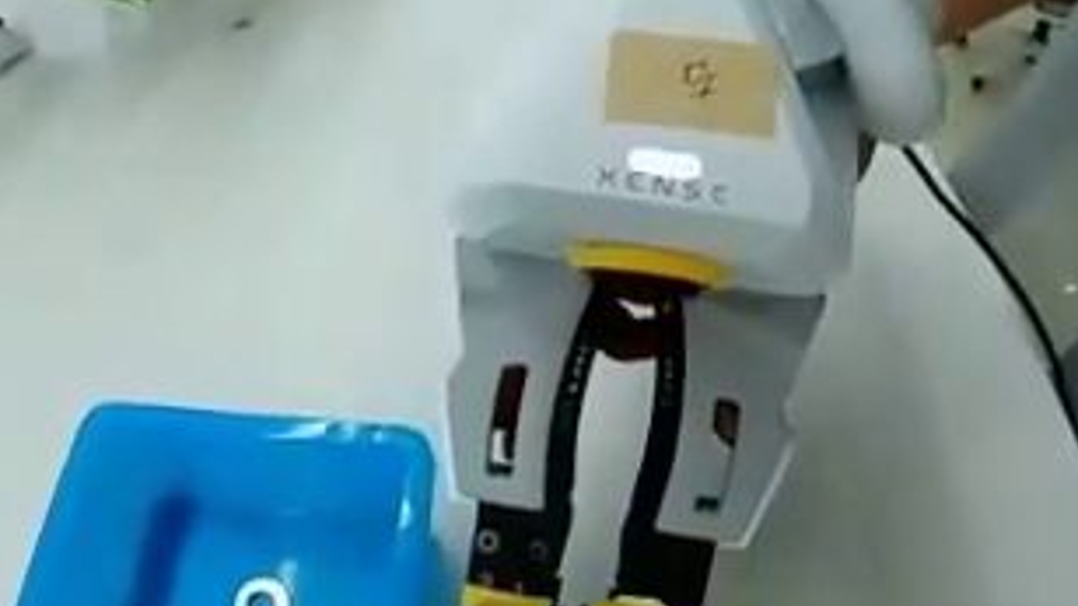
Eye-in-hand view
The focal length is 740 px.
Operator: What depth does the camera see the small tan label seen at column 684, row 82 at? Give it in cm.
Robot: ~10.7 cm
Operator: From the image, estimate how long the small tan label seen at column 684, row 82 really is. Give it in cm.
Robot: ~2.6 cm
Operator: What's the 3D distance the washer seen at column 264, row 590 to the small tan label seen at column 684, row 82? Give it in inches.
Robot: ~8.3 in
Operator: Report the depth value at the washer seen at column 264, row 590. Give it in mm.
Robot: ~216 mm
